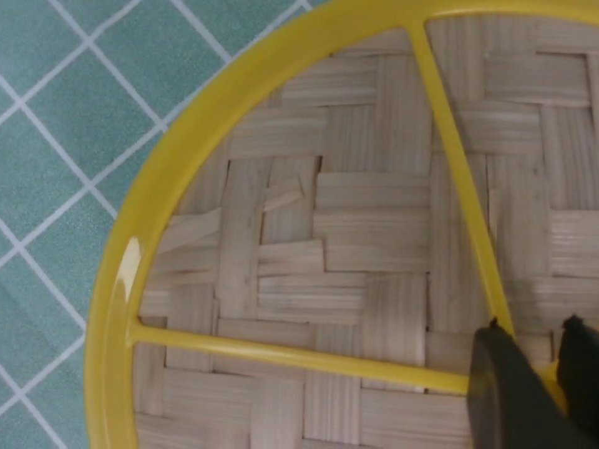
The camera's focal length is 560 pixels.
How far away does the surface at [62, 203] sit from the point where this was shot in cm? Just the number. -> 24.8
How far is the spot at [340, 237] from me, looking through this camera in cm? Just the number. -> 13.9
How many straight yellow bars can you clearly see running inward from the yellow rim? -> I can see two straight yellow bars.
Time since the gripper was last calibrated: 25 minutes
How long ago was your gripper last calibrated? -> 25 minutes ago
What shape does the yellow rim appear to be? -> The yellow rim appears to be round.
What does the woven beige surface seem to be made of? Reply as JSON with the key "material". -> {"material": "bamboo or similar wood-like strips"}
